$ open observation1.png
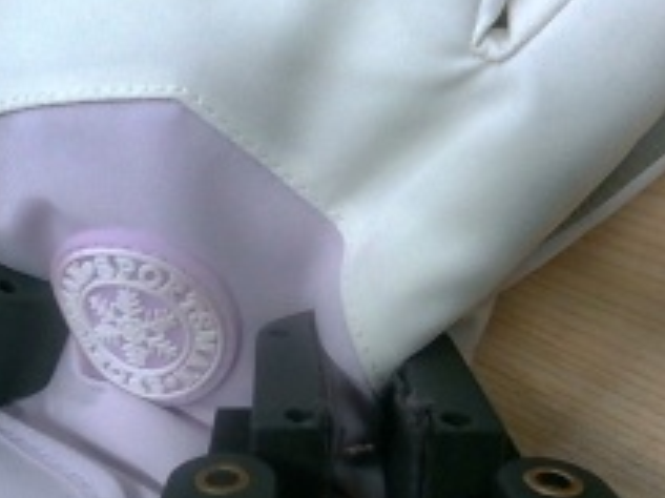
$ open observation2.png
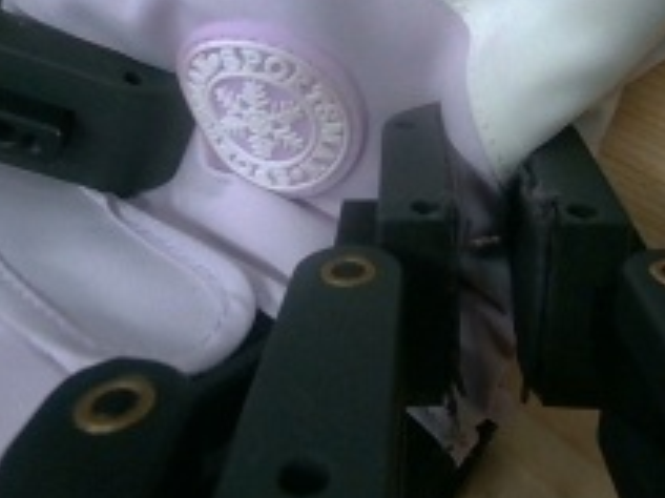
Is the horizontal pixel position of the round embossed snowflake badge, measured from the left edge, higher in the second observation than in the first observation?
yes
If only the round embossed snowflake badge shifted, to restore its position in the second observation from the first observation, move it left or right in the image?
right
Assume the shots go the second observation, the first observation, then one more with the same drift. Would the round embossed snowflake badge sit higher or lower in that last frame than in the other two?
lower
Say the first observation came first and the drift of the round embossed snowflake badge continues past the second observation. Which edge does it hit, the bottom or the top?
the top
